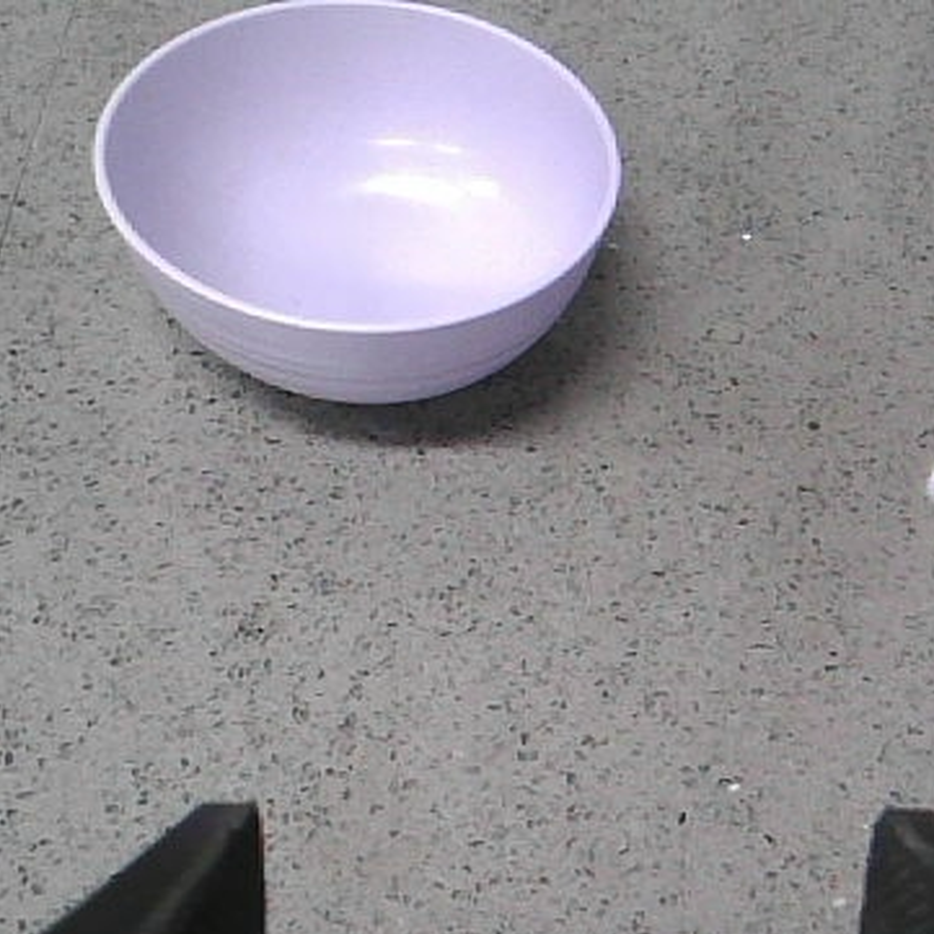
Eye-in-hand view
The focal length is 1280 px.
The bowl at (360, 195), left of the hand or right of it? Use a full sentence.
Aligning the TCP with the bowl at (360, 195) requires a shift to the left.
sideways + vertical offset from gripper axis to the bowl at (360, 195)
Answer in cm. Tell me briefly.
The gripper should go 6.1 cm left and 4.0 cm up.
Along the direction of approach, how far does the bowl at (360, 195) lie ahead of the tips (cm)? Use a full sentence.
Along the tool axis, the bowl at (360, 195) sits beyond the tool tip by 30.2 cm.
